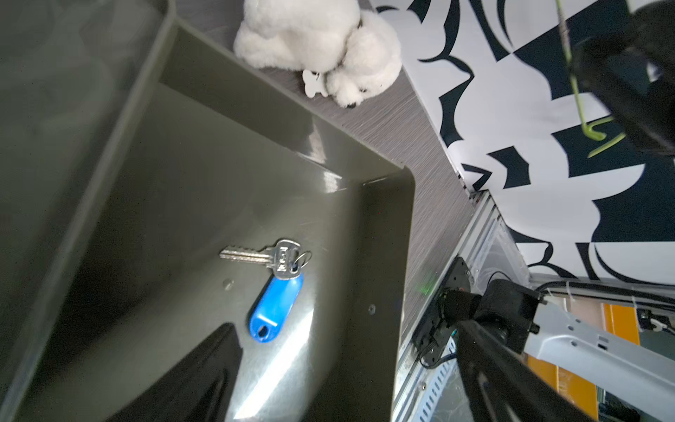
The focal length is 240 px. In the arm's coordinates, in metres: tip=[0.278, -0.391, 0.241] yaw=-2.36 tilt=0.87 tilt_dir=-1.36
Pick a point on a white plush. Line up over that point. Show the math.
White plush: pixel (331, 38)
Spot straight below the gripper: (284, 308)
Error right in the image ≈ 0.060 m
Error up in the image ≈ 0.277 m
Image right, in the arm's axes = (cos(yaw), sin(yaw)) = (cos(-2.36), sin(-2.36)) = (-0.710, -0.704)
Image up, in the arm's axes = (-sin(yaw), cos(yaw)) = (0.704, -0.710)
Move = error right × image right + error up × image up = 0.060 × (-0.710, -0.704) + 0.277 × (0.704, -0.710) = (0.152, -0.239) m
Goal = tip + move = (0.278, -0.391) + (0.152, -0.239) = (0.430, -0.630) m
Distance to move = √(0.152² + (-0.239)²) = 0.283 m
Lined up before moving (within 0.02 m)? 0.283 ≥ 0.02, so no
